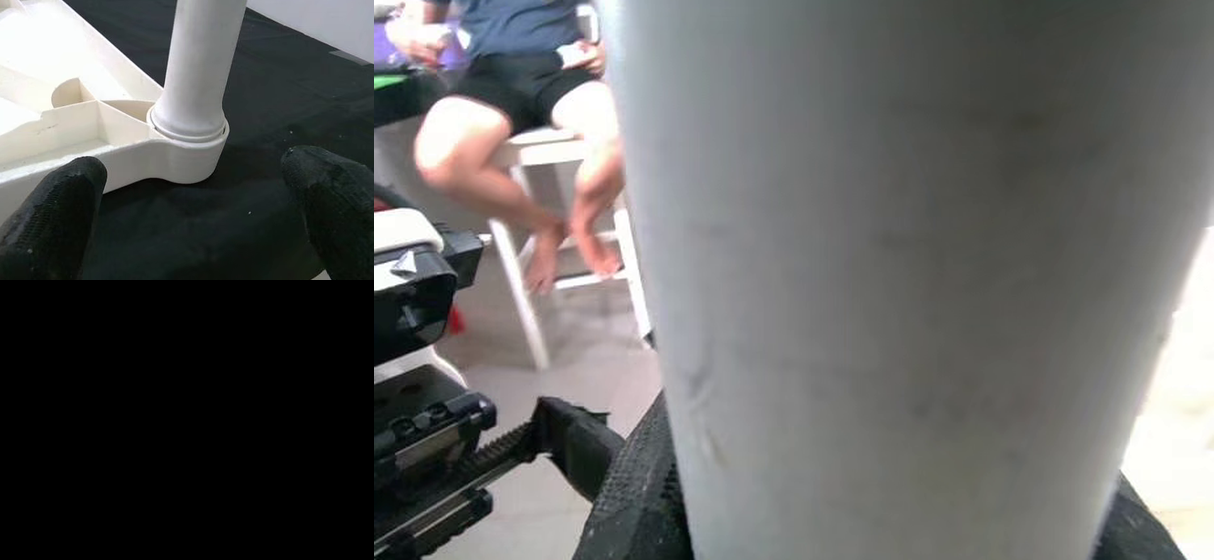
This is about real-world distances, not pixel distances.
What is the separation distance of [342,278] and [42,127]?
17.8 centimetres

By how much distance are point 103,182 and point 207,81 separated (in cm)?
9.3

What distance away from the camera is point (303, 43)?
57.0 cm

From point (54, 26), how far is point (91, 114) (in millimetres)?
268

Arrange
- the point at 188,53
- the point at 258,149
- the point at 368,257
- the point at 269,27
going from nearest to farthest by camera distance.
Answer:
the point at 368,257 < the point at 188,53 < the point at 258,149 < the point at 269,27

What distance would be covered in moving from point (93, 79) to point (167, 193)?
16.2 cm

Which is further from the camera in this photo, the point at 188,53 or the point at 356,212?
the point at 188,53

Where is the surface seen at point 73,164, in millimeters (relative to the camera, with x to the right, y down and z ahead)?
(-35, 8, 87)

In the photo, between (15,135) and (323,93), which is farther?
(323,93)

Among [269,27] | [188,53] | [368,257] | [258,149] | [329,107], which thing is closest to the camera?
[368,257]

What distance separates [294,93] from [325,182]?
0.325 m

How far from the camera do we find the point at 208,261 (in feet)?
0.565

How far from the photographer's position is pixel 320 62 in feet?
1.633

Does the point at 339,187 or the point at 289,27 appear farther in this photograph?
the point at 289,27

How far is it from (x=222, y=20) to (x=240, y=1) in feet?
0.046

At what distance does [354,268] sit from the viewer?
6.6cm

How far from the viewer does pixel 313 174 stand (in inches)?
3.25

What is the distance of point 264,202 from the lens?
0.701ft

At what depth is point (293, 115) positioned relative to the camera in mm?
328

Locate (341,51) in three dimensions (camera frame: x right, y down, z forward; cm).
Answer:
(30.1, -17.4, 56.9)

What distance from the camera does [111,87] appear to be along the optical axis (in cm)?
28.8

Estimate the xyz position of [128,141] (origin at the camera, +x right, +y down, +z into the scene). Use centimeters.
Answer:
(-4.1, 0.1, 20.1)

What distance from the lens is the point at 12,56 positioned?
0.307 metres
